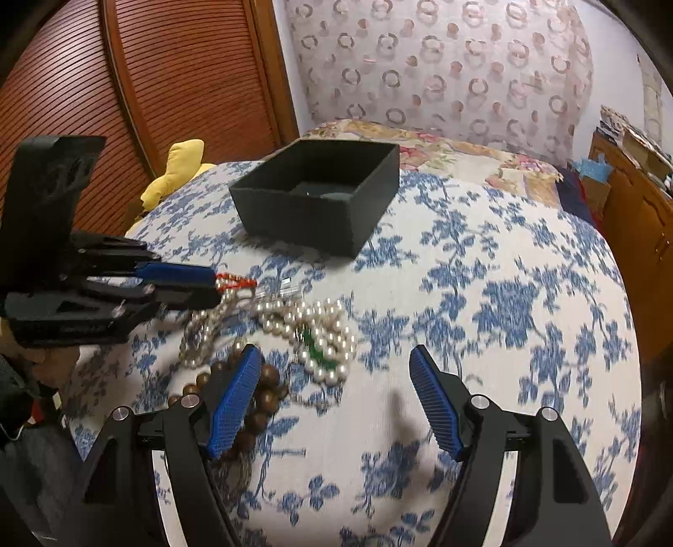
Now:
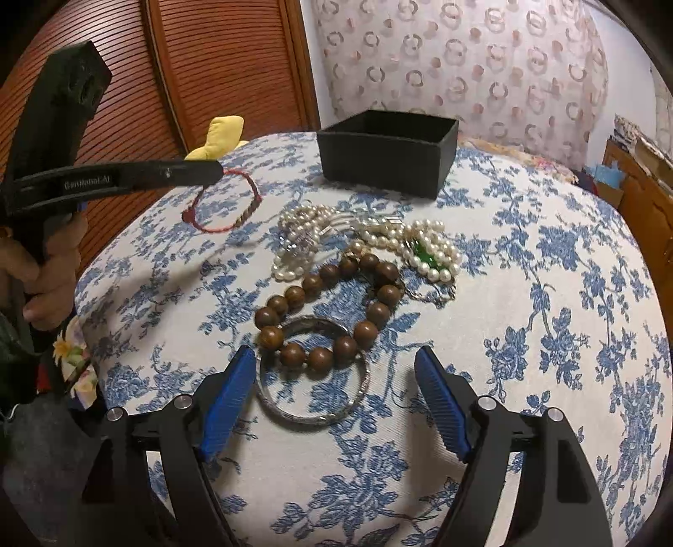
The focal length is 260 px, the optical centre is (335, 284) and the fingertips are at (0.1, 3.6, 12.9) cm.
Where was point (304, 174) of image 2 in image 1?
[231, 225]
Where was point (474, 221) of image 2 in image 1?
[395, 288]
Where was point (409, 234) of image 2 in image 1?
[301, 323]
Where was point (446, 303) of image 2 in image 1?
[328, 408]
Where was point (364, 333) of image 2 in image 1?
[243, 439]
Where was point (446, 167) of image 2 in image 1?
[377, 210]
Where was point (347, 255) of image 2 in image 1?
[236, 349]
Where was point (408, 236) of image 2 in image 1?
[300, 326]
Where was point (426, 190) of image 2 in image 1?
[342, 250]
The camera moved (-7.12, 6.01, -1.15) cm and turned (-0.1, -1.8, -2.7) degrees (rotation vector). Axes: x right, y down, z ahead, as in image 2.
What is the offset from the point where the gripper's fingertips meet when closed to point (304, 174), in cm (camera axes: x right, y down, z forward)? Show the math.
Match in image 1: (231, 225)
Lens distortion: too large to triangulate
Depth: about 29.7 cm
Right of the camera: about -3.8 cm
Down from the camera: about -13.4 cm
From the fingertips = (right, down, depth) - fingertips = (-3.8, -13.4, 29.7) - (0.1, 3.6, 12.9) = (-3.9, -17.0, 16.8) cm
Between the fingers? no
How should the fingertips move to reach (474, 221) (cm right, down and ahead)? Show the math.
Match in image 1: (395, 288)
Lens distortion: too large to triangulate
Depth: about 19.9 cm
Right of the camera: about 12.2 cm
Down from the camera: about -5.5 cm
From the fingertips = (right, down, depth) - fingertips = (12.2, -5.5, 19.9) - (0.1, 3.6, 12.9) = (12.1, -9.1, 7.0) cm
Between the fingers? no
